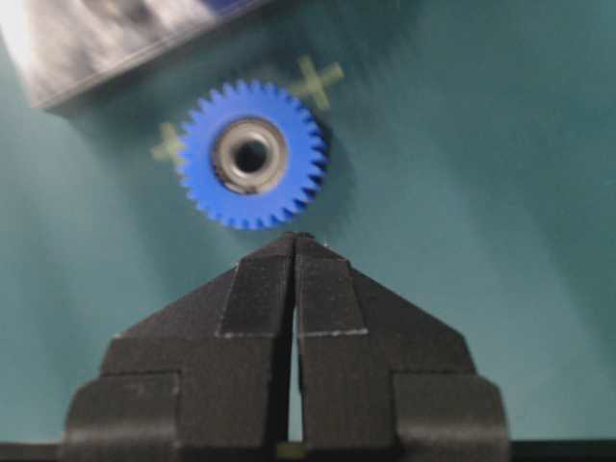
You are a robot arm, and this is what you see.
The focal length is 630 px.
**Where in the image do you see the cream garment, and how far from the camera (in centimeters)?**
not found

**Give me the depth of pixel (x=74, y=265).**
approximately 30 cm

**Locate the small gear and estimate the distance from the camera (centimeters).**
(x=252, y=155), 27 cm

**What's the depth of pixel (x=14, y=437) in this frame?**
approximately 31 cm

